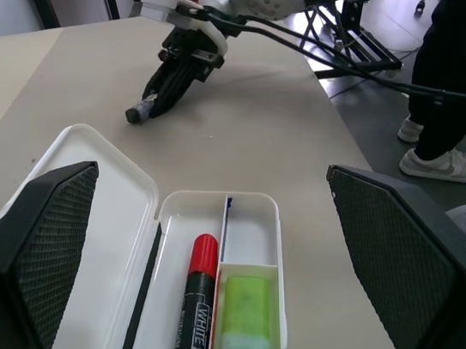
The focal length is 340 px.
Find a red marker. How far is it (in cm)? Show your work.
Pixel: (199, 291)
Endpoints: (184, 294), (214, 298)
Span in the image = sqrt((214 - 184)**2 + (298 - 294)**2) = 30 px
True span ~ 1.7 cm
Depth = focal length * true span / span in the image = 340 * 1.7 / 30 = 19.3 cm
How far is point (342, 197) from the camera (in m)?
0.093
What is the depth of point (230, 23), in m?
0.345
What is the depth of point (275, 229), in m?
0.233
